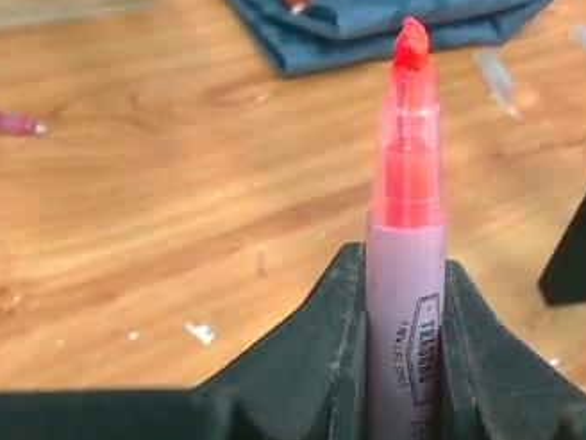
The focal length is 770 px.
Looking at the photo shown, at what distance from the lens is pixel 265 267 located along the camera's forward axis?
37.5cm

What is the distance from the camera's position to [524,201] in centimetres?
43.1

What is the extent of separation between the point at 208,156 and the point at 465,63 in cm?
19.6

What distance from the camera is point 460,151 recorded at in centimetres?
44.9

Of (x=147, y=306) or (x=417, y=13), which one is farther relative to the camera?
(x=417, y=13)

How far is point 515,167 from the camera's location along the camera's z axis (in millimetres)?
448

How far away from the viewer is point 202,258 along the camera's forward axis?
37.3 cm

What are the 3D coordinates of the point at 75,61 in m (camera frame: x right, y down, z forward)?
(-0.118, -0.088, 0.443)

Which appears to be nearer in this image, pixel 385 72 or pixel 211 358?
pixel 211 358

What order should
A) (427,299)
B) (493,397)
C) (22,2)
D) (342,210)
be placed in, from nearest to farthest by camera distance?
(493,397) < (427,299) < (342,210) < (22,2)

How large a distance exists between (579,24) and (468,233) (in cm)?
25.3

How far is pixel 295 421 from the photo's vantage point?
71 mm

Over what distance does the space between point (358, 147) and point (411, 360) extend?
34.0 centimetres

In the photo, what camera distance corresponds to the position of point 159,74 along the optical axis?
0.447 meters

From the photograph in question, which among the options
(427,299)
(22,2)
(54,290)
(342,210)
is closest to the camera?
(427,299)

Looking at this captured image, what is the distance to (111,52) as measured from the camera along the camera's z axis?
0.453m

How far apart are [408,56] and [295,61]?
0.364 meters

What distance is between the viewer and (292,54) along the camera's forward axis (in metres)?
0.454

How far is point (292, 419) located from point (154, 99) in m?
0.380

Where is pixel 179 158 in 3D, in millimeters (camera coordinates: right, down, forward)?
(-57, -32, 411)

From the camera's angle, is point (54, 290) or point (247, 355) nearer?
point (247, 355)

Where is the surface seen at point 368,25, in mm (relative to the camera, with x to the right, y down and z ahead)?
(44, -112, 439)

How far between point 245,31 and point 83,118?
123 millimetres
